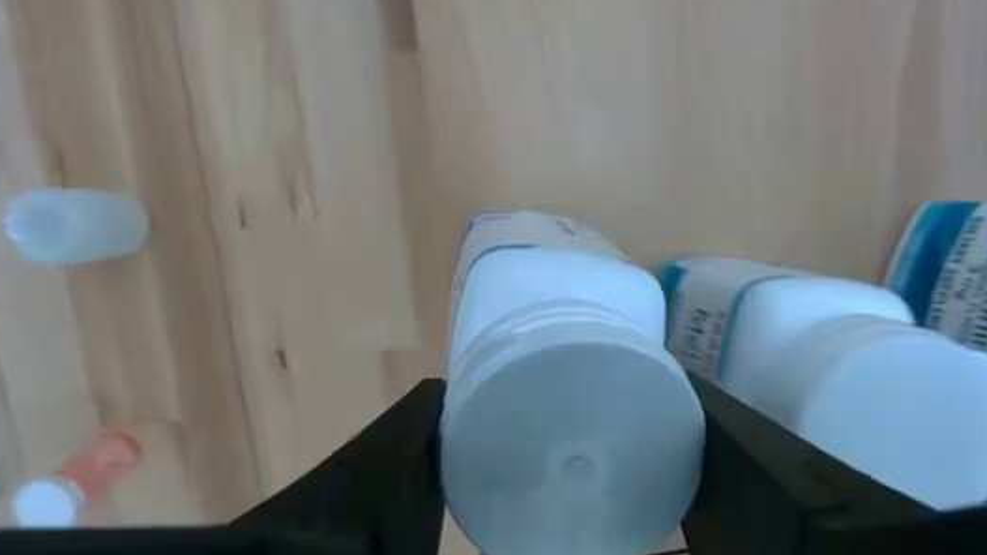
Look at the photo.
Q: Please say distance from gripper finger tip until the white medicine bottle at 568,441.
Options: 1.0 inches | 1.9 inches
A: 1.0 inches
